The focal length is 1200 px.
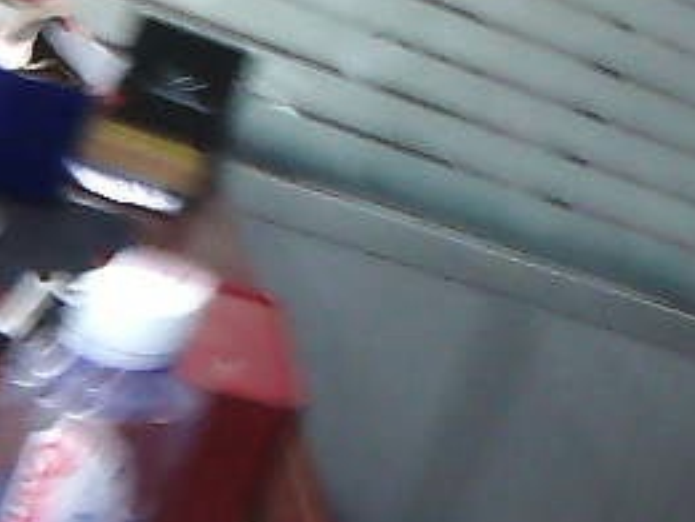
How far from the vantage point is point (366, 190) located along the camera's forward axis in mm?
1407

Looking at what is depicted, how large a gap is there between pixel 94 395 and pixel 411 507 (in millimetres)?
1164

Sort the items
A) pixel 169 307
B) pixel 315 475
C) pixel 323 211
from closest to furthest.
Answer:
pixel 169 307 < pixel 315 475 < pixel 323 211

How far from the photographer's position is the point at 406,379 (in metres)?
1.44

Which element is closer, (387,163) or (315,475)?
(315,475)

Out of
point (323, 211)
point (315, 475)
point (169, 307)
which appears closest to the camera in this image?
point (169, 307)

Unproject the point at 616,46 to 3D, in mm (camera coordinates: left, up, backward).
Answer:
(-319, 255, -1404)

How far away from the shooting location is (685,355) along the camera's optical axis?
150.5 cm

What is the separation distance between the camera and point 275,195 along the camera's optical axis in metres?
1.34

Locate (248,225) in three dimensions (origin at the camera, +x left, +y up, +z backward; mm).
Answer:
(106, 40, -1350)

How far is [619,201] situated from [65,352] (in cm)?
118.1

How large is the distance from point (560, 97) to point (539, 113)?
1.27 inches

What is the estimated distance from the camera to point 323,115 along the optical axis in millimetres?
1371

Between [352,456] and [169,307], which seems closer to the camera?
[169,307]

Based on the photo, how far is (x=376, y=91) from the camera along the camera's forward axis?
4.506 ft

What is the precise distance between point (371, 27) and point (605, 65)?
0.29m

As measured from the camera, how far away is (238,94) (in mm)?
1230

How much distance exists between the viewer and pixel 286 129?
1.37 m

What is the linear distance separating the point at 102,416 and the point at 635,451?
126.2 centimetres

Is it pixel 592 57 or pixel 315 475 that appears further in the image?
pixel 592 57

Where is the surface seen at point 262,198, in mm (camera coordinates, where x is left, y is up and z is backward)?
(92, 69, -1343)

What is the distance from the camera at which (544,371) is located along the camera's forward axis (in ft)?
4.83

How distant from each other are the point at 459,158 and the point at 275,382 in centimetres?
87.2
